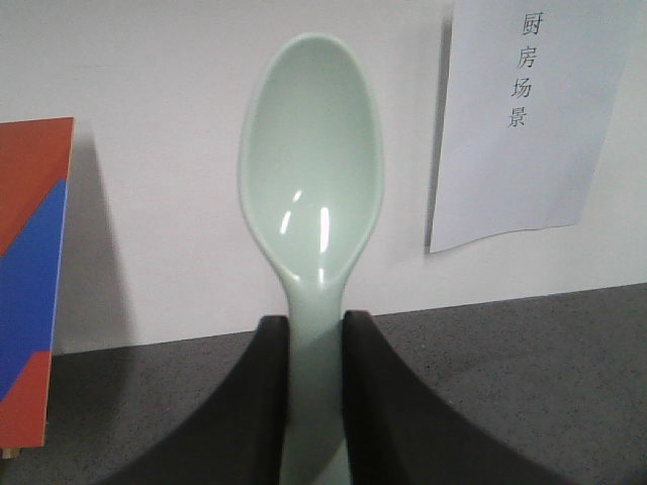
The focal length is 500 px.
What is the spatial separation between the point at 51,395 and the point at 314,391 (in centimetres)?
66.0

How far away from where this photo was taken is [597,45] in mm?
530

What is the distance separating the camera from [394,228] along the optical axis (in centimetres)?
63.5

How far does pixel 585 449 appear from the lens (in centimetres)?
50.9

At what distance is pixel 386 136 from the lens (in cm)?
56.7

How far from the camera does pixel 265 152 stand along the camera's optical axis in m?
0.120

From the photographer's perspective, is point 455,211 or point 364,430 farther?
point 455,211

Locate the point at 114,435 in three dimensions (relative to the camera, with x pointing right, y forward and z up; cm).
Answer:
(-22.8, 58.2, -24.5)

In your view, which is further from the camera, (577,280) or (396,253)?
(577,280)

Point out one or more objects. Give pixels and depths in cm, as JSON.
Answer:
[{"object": "mint-green spoon", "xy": [311, 172], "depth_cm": 12.1}]

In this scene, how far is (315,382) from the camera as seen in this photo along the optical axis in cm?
11.2

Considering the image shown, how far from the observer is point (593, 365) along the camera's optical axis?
1.962 ft

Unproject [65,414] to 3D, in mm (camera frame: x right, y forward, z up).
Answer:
(-303, 618, -235)

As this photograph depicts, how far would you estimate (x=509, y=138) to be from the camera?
1.877 ft

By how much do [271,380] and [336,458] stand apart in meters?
0.038

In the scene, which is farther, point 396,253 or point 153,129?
point 396,253

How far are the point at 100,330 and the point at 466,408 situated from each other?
0.479m

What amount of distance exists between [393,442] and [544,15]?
546mm
